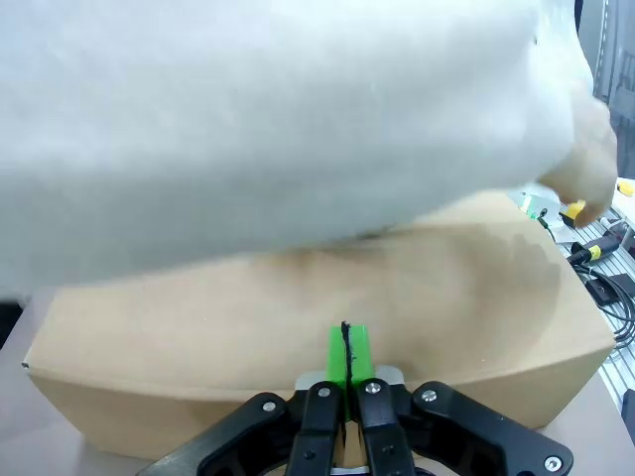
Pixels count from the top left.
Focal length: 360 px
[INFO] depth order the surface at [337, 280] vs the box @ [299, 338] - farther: the surface at [337, 280]
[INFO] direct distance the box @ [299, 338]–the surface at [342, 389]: 68 mm
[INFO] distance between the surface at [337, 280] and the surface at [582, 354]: 156 mm
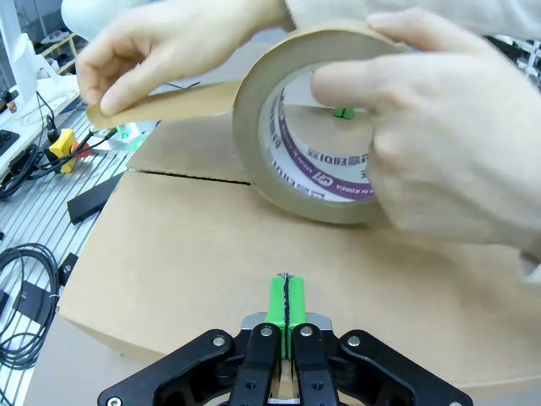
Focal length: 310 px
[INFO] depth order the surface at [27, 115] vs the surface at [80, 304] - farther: the surface at [27, 115]
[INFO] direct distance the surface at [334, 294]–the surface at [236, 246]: 66 mm
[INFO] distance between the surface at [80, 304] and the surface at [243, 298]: 105 mm
